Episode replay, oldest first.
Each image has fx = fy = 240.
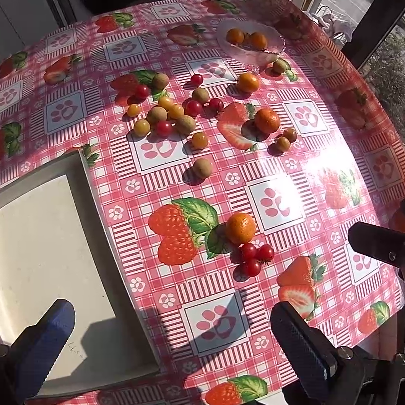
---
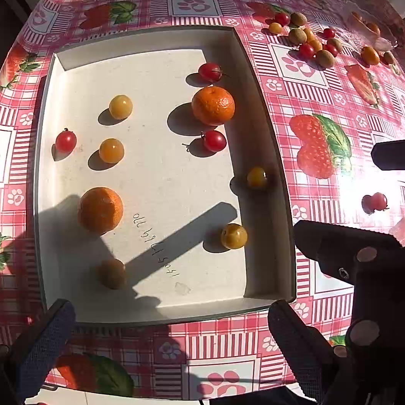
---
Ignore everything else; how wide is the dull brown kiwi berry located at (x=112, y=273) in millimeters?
22 mm
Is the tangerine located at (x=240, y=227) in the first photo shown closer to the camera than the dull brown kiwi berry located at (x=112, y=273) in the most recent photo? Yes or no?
no
